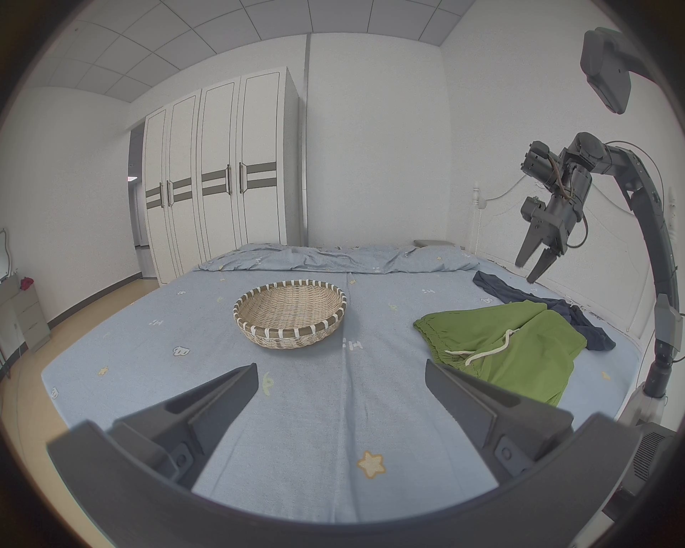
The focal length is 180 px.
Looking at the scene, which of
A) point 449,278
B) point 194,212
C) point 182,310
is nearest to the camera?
point 182,310

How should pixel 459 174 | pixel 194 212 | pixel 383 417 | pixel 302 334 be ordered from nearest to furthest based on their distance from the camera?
pixel 383 417
pixel 302 334
pixel 194 212
pixel 459 174

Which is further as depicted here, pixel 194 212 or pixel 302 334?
pixel 194 212

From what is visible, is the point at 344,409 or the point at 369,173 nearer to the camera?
the point at 344,409

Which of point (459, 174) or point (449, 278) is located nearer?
point (449, 278)

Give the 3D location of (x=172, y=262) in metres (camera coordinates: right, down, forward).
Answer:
(-1.684, -0.121, 1.433)

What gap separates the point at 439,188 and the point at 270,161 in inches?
65.38

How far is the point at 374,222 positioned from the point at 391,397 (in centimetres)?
176.5

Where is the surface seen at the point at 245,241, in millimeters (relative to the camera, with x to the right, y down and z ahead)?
(-787, -268, 1392)

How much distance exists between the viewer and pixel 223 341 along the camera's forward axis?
38.5cm

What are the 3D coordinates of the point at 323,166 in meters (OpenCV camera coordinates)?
(-0.188, -1.068, 1.668)

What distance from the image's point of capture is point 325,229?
1.876 meters

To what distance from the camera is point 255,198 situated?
1277 millimetres

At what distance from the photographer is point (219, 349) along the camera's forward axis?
357 millimetres

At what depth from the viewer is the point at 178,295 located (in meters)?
0.600

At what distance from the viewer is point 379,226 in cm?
186.4

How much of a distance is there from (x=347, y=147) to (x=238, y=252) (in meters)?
1.420

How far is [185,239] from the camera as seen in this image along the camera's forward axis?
4.459 feet

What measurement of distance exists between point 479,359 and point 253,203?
155.0 cm

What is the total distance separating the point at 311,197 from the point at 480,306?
170.2 cm

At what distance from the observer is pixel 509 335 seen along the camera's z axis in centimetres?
32.3

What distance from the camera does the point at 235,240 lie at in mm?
1385

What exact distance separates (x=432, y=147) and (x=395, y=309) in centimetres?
193.4
